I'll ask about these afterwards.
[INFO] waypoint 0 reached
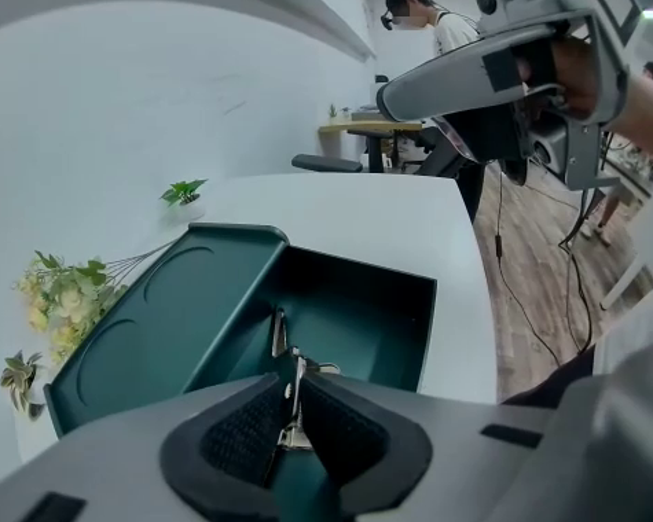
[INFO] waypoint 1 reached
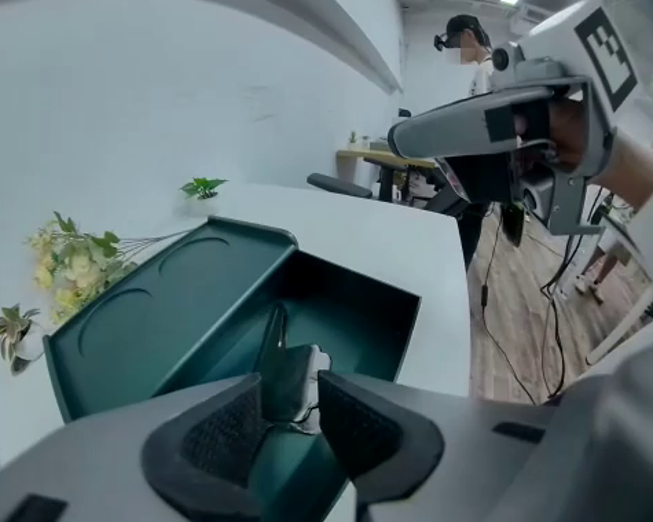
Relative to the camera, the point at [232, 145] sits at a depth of 52.7 cm.
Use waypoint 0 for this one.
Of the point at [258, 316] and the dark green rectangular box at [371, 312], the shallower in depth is the point at [258, 316].
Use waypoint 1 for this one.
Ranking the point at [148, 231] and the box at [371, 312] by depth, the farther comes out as the point at [148, 231].
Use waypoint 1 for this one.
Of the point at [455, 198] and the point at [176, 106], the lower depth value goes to the point at [176, 106].
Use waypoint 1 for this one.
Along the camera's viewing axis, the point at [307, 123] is 87.3 cm out.
